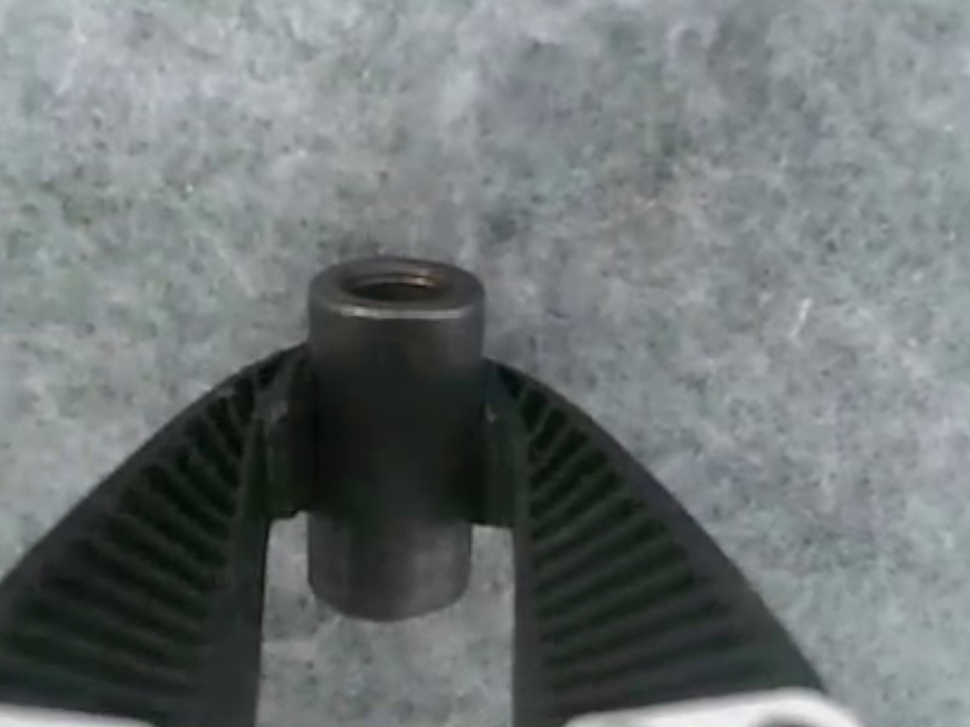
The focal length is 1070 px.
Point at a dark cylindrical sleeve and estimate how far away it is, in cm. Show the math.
Location: (391, 428)
Opposite edges: (397, 257), (400, 618)
Size in the image = √((400 - 397)² + (618 - 257)²) = 361 px
Real size ≈ 3.9 cm
Distance from the camera = focal length × real size / size in the image = 1070 × 3.9 / 361 = 11.6 cm
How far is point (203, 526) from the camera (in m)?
0.097
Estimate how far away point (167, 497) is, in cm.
9.9
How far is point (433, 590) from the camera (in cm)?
11.7
